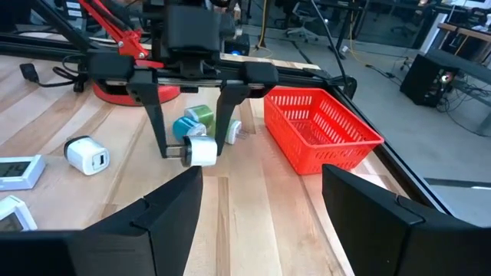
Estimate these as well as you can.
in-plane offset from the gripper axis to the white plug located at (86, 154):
left: 6.7 in, down: 2.0 in
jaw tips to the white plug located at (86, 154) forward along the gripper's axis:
5.3 in
